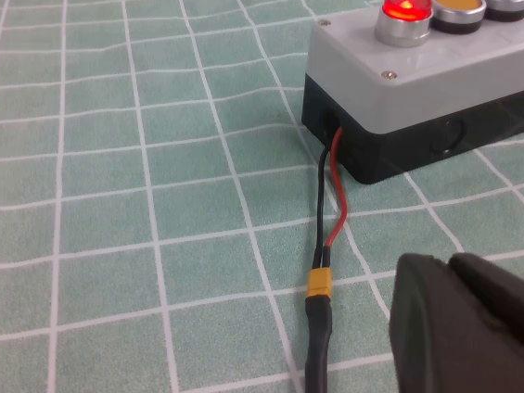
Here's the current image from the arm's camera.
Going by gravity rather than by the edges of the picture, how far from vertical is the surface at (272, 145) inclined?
90°
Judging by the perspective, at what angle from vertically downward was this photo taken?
45°
